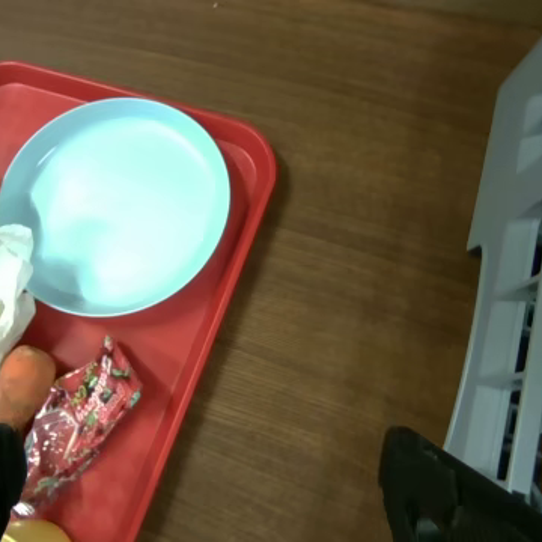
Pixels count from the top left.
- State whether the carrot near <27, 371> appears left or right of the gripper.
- left
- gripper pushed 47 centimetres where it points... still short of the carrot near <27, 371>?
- nope
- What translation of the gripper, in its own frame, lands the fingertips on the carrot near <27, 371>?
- left 11.5 centimetres, down 12.6 centimetres and forward 19.6 centimetres
